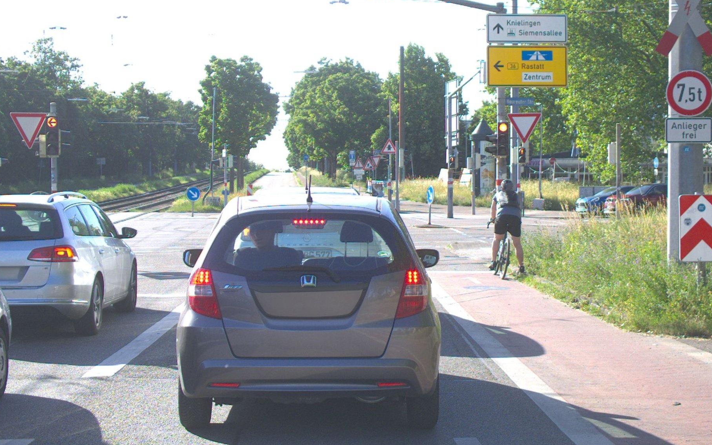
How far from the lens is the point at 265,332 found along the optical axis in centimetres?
802

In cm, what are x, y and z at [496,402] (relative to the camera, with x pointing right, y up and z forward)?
(103, -131, 979)

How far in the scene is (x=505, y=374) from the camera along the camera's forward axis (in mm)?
11379

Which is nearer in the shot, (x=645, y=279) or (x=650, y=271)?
(x=645, y=279)

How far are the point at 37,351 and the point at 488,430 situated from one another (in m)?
5.47

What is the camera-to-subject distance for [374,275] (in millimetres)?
9588

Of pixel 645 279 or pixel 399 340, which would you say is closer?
pixel 399 340

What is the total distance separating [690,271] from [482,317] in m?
2.54

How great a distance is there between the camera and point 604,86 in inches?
3091

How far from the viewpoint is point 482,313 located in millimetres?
16812

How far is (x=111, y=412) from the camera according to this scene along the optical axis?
9275mm

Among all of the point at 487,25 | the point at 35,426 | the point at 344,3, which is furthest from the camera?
the point at 487,25

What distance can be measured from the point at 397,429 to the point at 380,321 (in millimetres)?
778

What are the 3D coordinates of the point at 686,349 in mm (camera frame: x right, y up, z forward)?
(3314, -1259, 13413)

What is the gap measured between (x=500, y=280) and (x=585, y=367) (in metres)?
10.6

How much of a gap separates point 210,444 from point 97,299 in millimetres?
6002

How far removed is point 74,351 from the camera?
1281cm

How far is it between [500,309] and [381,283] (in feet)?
31.1

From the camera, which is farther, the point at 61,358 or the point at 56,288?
the point at 56,288

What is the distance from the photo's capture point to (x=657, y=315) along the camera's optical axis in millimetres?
15073

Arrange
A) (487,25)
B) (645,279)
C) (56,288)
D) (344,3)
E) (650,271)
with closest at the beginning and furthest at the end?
(56,288), (645,279), (650,271), (344,3), (487,25)

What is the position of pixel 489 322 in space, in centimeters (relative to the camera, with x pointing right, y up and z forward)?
(159, -118, 1596)

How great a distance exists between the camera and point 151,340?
1362 centimetres
